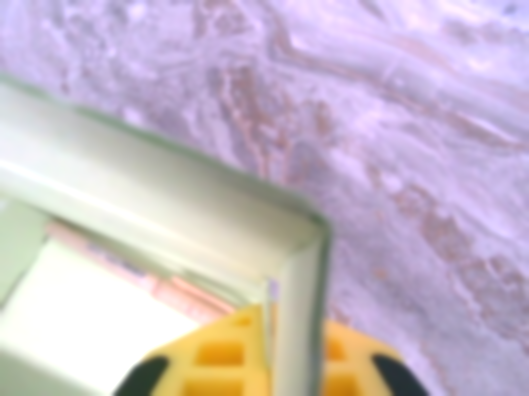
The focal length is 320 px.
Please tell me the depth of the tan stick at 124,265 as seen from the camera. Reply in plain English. The estimated depth of the tan stick at 124,265 from the camera is 7.6 inches.
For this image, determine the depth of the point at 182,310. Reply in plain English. Looking through the camera, the point at 182,310 is about 7.3 inches away.
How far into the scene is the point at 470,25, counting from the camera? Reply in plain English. In camera coordinates, the point at 470,25 has a depth of 11.1 inches.
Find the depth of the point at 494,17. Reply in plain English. The point at 494,17 sits 11.4 inches from the camera.
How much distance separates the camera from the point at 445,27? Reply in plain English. From the lens, the point at 445,27 is about 11.0 inches away.
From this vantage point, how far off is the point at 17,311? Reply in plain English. Measured from the camera, the point at 17,311 is 7.2 inches away.
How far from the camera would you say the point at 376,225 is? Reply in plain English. The range from the camera to the point at 376,225 is 8.5 inches.
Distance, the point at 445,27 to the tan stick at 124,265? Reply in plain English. The actual distance between the point at 445,27 and the tan stick at 124,265 is close to 12.6 inches.
